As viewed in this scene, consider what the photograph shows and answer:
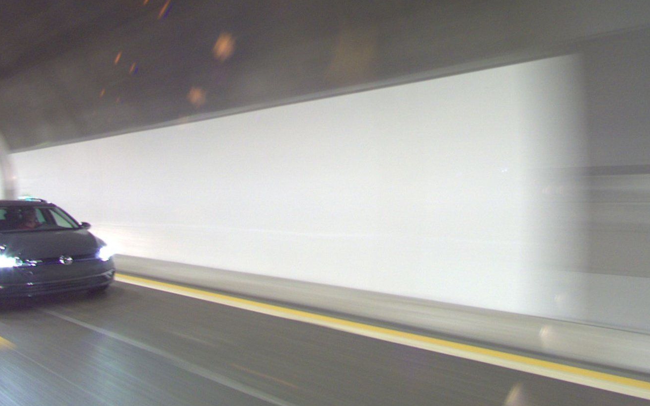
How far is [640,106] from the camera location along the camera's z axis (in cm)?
531

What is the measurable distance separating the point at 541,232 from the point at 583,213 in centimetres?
52

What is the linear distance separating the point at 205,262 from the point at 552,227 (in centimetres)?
676

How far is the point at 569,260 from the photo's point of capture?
5794 mm

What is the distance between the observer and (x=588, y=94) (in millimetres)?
5594

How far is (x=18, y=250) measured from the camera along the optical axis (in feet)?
25.6

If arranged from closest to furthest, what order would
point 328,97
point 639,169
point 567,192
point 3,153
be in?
point 639,169 → point 567,192 → point 328,97 → point 3,153

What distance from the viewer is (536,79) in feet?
19.3

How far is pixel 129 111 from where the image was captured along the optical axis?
11.7m

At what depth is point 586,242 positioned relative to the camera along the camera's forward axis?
5.70 meters

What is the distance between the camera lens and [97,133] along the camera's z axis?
13.1 metres

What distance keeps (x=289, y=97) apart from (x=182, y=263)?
4518mm

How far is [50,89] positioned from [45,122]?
1.86 metres

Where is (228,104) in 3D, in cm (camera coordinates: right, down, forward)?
(-187, -186, 947)

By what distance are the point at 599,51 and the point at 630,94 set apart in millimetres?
568

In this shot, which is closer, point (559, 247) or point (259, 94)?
point (559, 247)

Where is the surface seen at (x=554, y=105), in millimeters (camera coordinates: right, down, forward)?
(2720, -1127, 5850)

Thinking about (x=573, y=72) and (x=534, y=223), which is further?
(x=534, y=223)

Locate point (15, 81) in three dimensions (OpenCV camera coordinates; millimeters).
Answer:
(-9083, -3455, 14252)

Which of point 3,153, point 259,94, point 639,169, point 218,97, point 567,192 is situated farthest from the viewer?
point 3,153

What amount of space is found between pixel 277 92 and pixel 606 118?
5.12 metres

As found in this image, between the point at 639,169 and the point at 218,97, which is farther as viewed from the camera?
the point at 218,97

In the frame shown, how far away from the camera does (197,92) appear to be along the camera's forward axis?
9.90m
